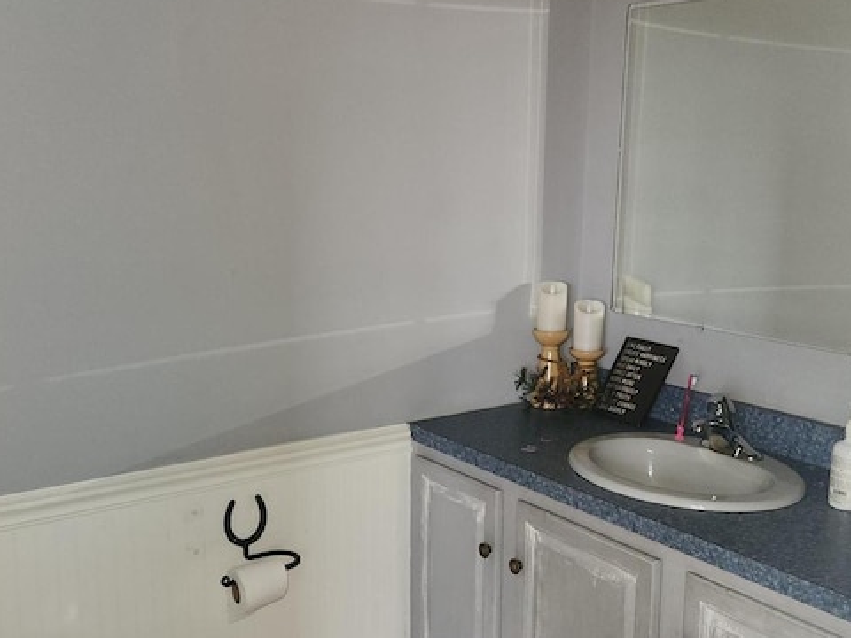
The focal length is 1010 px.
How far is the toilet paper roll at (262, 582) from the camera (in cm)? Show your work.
Endpoints: (228, 587), (288, 586)
True size ≈ 12.8 cm
Size in the image = √((288 − 228)² + (587 − 586)²) = 60 px
Distance from the camera = focal length × true size / size in the image = 1010 × 12.8 / 60 = 215.5 cm
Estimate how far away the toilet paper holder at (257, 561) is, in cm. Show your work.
Endpoints: (256, 494), (256, 611)
True size ≈ 25.7 cm
Size in the image = 611 − 494 = 117 px
Distance from the camera = focal length × true size / size in the image = 1010 × 25.7 / 117 = 221.9 cm
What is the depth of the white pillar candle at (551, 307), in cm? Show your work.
Endpoints: (553, 281), (550, 333)
True size ≈ 13.2 cm
Size in the image = √((553 − 550)² + (333 − 281)²) = 52 px
Distance from the camera = focal length × true size / size in the image = 1010 × 13.2 / 52 = 256.4 cm
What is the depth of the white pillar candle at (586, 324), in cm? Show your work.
Endpoints: (590, 299), (586, 356)
True size ≈ 14.6 cm
Size in the image = √((590 − 586)² + (356 − 299)²) = 57 px
Distance from the camera = focal length × true size / size in the image = 1010 × 14.6 / 57 = 258.7 cm
